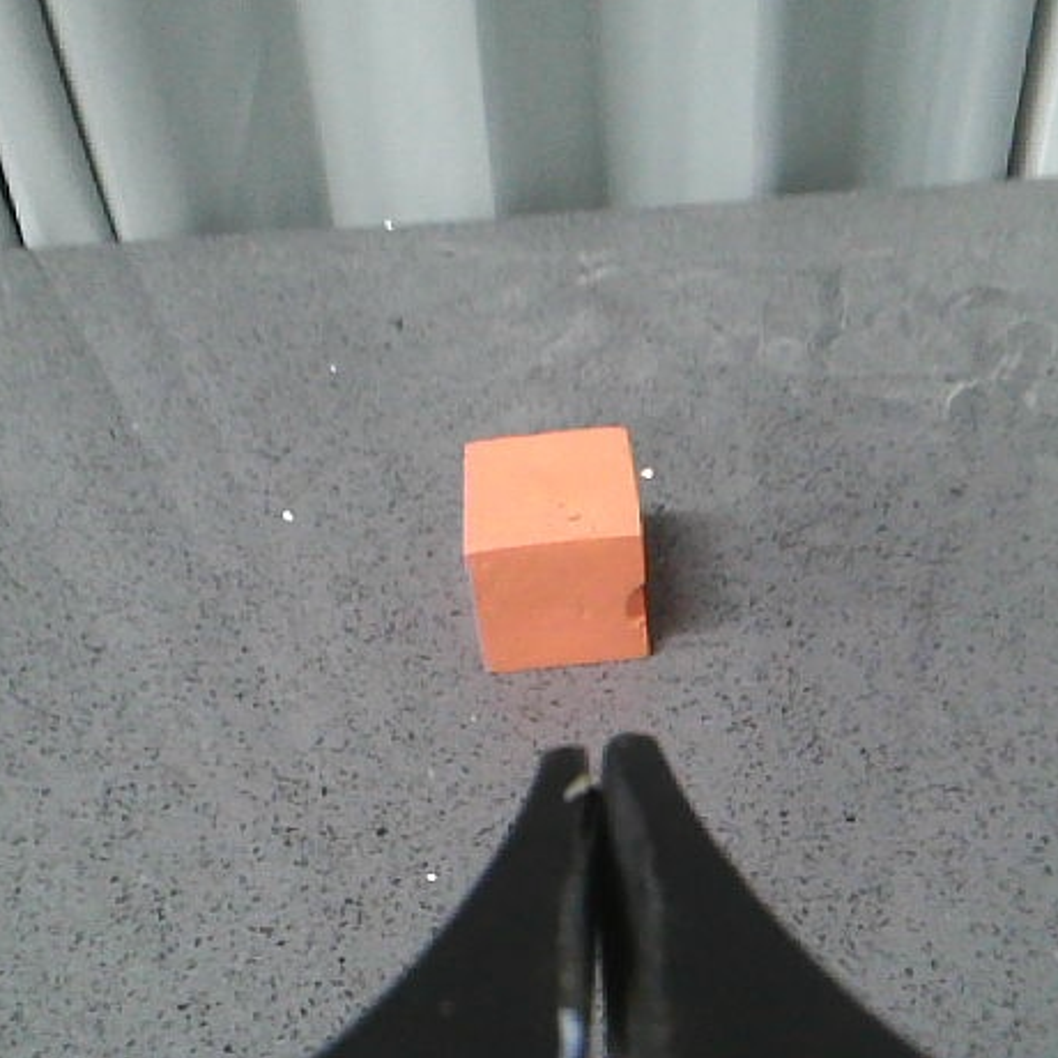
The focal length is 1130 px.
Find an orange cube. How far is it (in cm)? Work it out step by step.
Position in the image: (553, 523)
Opposite edges: (542, 435), (565, 664)
Span in pixels = √((565 - 542)² + (664 - 435)²) = 230 px
Real span ≈ 8.3 cm
Distance = focal length · real span / span in pixels = 1130 · 8.3 / 230 = 40.8 cm
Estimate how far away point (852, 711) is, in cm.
38.7
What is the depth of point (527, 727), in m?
0.391
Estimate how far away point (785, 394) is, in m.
0.523
